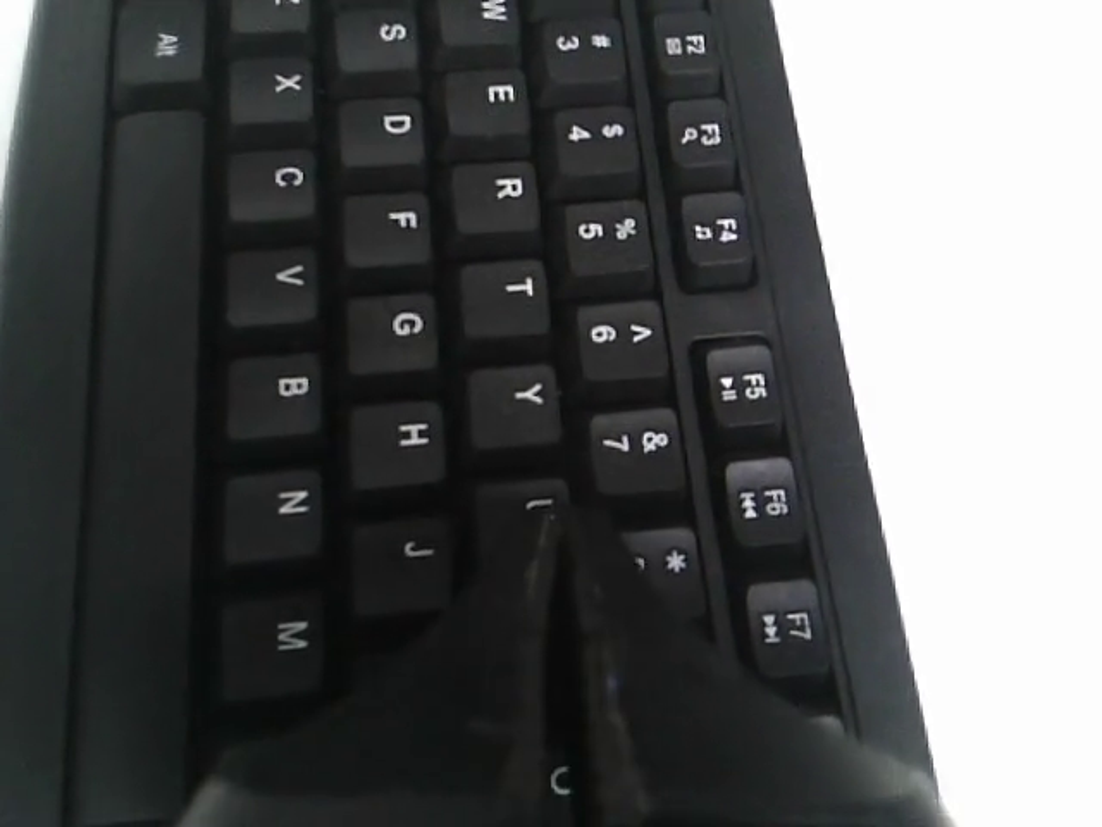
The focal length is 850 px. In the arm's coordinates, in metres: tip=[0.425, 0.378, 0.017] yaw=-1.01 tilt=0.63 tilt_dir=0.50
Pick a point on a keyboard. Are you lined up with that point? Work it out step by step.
Keyboard: at (398, 329)
Going straight down, the gripper lands at: (555, 616)
Error right in the picture ≈ -0.027 m
Error up in the picture ≈ 0.045 m
Picture right, in the arm's axes = (cos(yaw), sin(yaw)) = (cos(-1.01), sin(-1.01)) = (0.532, -0.847)
Picture up, in the arm's axes = (-sin(yaw), cos(yaw)) = (0.847, 0.532)
Move = error right * picture right + error up * picture up = -0.027 * (0.532, -0.847) + 0.045 * (0.847, 0.532) = (0.024, 0.047) m
New position = tip + move = (0.425, 0.378) + (0.024, 0.047) = (0.449, 0.425) m
Length of the move = sqrt(0.024^2 + 0.047^2) = 0.053 m
Lined up (within 0.02 m)? 0.053 >= 0.02, so no
